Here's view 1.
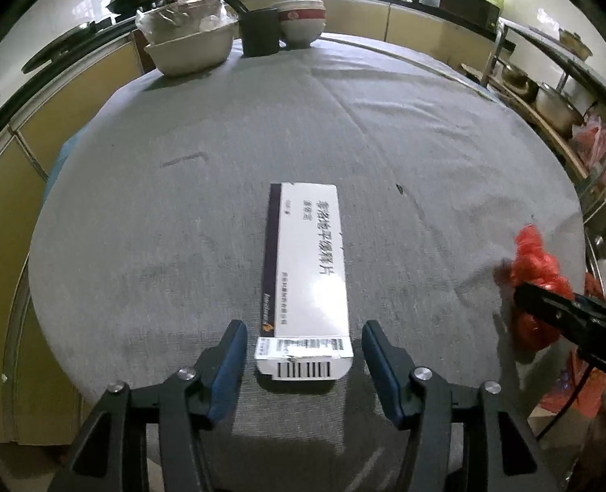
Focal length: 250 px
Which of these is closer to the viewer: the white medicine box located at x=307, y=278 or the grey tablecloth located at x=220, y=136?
The white medicine box.
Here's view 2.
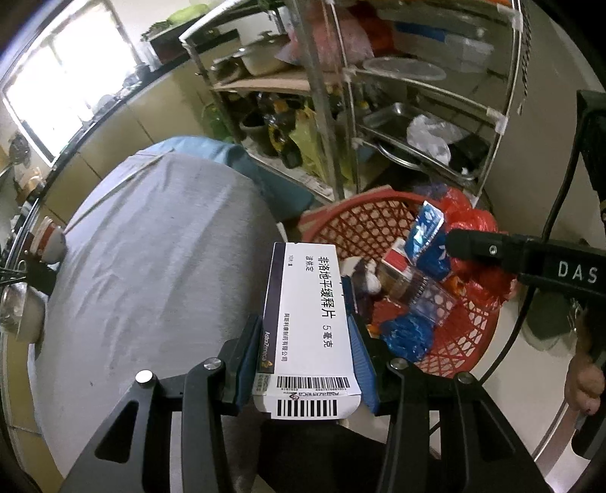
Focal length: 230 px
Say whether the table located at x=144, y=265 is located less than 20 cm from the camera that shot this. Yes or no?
No.
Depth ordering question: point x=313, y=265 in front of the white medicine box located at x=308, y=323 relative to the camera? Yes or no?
No.
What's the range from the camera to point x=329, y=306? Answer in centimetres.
Roughly 12.3 cm.
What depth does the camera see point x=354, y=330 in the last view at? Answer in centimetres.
Roughly 10.6 cm.
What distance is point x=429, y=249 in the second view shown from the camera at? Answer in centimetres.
Roughly 22.6 cm.
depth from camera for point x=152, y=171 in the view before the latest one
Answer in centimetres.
Roughly 19.9 cm.
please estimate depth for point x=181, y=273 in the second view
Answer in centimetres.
Roughly 22.0 cm.
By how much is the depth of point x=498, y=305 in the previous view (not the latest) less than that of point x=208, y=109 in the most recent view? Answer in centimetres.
108.5 cm.
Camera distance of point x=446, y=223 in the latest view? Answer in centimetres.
Roughly 13.6 cm.
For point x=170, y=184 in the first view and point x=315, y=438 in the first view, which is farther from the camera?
Point x=170, y=184 in the first view.
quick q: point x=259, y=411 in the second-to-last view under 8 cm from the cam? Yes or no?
No.
